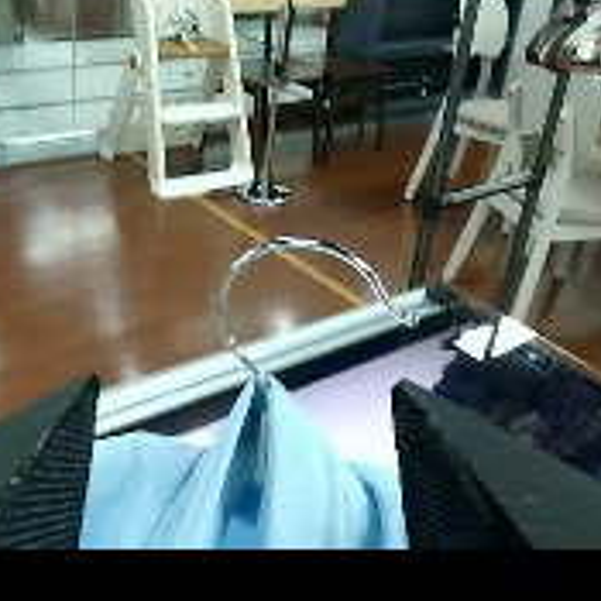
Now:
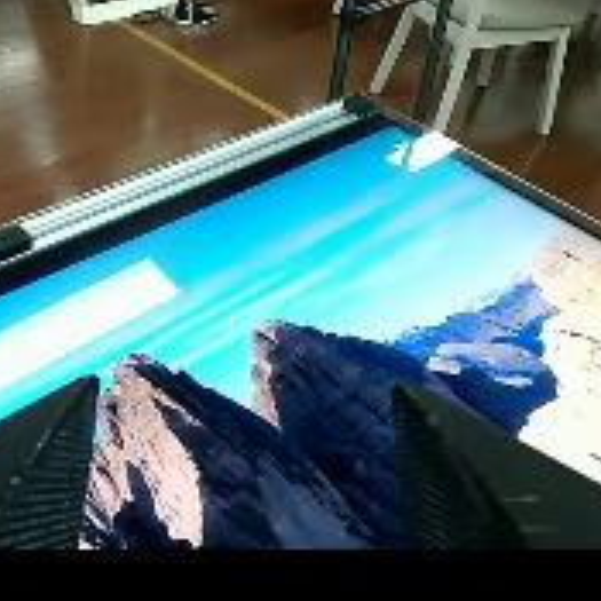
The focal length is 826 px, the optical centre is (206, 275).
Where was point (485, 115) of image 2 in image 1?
[566, 307]
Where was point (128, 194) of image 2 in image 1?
[194, 377]
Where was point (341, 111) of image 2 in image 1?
[423, 300]
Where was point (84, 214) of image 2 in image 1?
[147, 398]
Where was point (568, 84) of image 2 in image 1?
out of view
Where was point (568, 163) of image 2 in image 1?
out of view
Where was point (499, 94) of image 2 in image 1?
[578, 287]
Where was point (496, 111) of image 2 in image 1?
[577, 304]
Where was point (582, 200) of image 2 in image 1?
out of view
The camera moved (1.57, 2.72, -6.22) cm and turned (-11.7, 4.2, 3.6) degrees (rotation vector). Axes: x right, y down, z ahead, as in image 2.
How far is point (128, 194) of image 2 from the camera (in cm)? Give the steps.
Match in image 1: (194, 377)
Lens distortion: small
Without the rotation = (194, 377) rotated by (11.7, -4.2, -3.6) degrees = (134, 210)
Parallax in y = 210 − 194 = 16 px
Pixels from centre = 210 − 275 = -65 px
Depth = (focal length × move down − pixels from centre × move ahead) / parallax = (826 × 2.72 − (-65) × (-6.22)) / 16 = (2246.72 − 404.3) / 16 = 1842.42 / 16 = 115.2 cm
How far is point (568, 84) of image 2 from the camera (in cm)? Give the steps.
Match in image 1: out of view, so can't triangulate
Depth ≈ 301.7 cm
